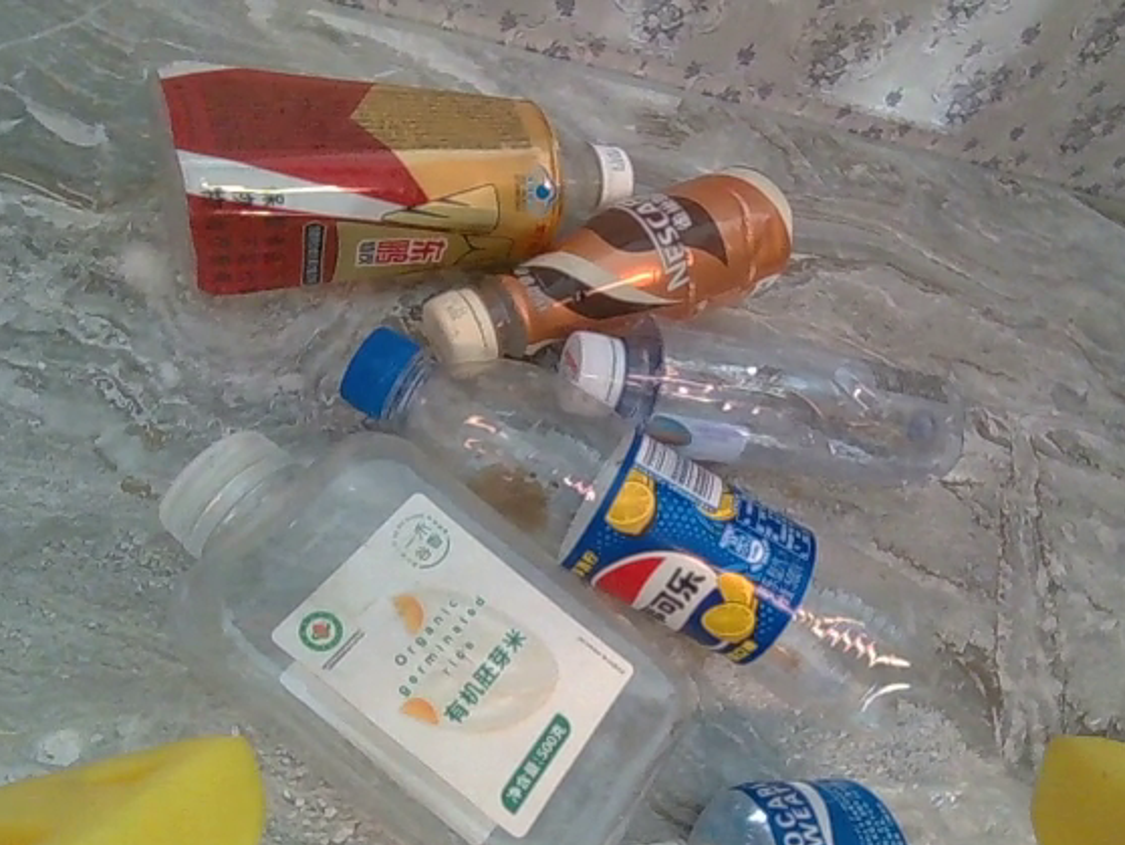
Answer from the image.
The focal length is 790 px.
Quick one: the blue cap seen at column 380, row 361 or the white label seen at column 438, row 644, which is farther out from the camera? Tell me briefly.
The blue cap.
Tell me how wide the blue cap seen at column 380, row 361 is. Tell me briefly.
Around 19 millimeters, I'd say.
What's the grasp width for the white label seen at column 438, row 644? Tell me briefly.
About 86 millimeters, judging by the image.
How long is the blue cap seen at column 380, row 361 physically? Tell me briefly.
It's 29 millimeters long.
